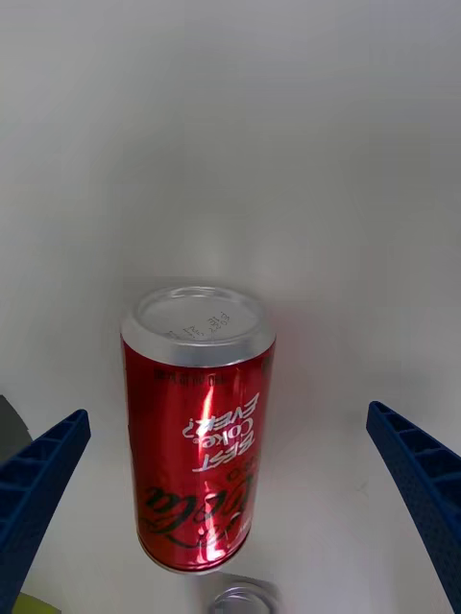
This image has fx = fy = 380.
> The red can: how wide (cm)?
About 4.8 cm across.
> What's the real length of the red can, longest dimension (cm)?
11.2 cm, roughly.
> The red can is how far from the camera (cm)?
It's roughly 11.0 cm from the lens.
